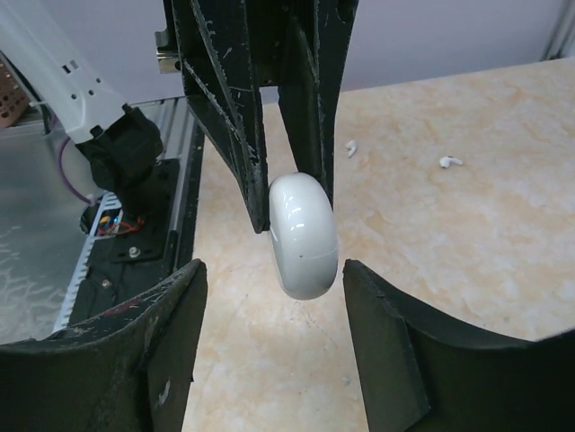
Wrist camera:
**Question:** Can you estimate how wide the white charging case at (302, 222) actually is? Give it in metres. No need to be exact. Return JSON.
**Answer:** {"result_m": 0.02}

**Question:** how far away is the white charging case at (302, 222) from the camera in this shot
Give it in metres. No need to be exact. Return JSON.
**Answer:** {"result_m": 0.12}

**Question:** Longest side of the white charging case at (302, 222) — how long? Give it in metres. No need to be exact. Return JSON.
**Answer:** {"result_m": 0.05}

